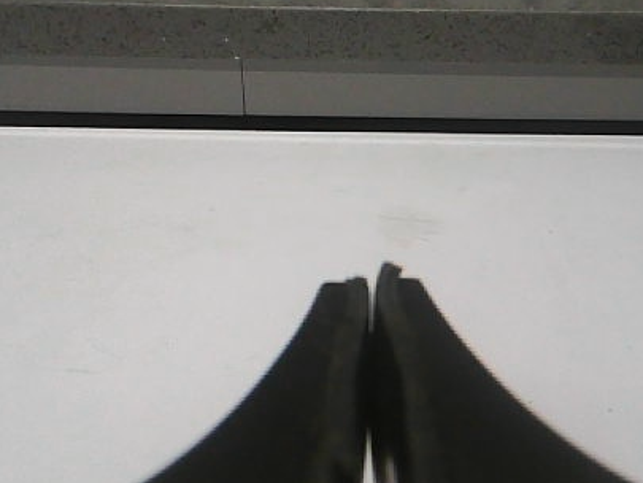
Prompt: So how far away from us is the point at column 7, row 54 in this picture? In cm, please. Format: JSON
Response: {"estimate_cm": 56.3}

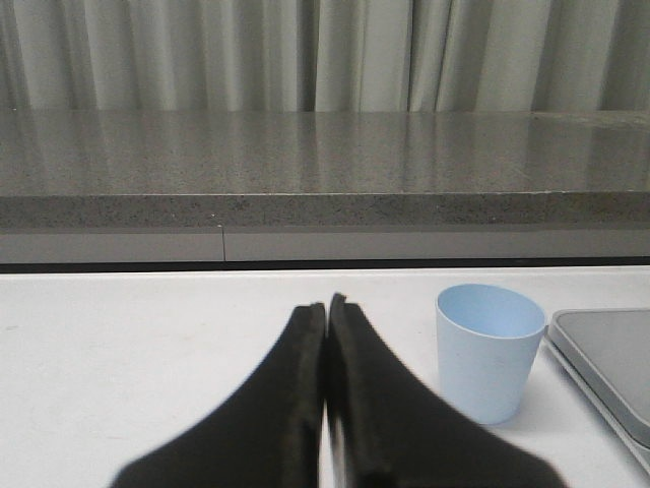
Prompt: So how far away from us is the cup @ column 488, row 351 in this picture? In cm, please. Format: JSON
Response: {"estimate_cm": 33.9}

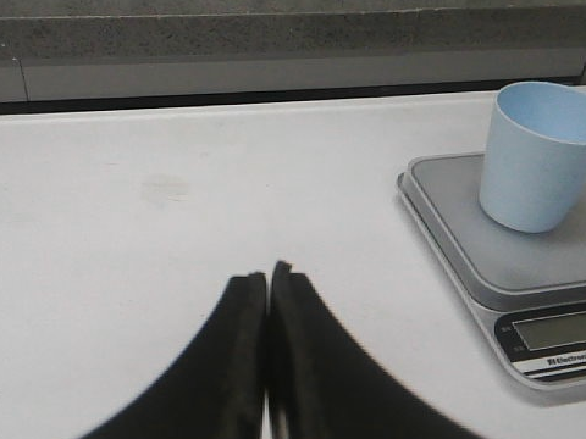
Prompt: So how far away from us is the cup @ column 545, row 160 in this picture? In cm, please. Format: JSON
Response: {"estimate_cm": 37.2}

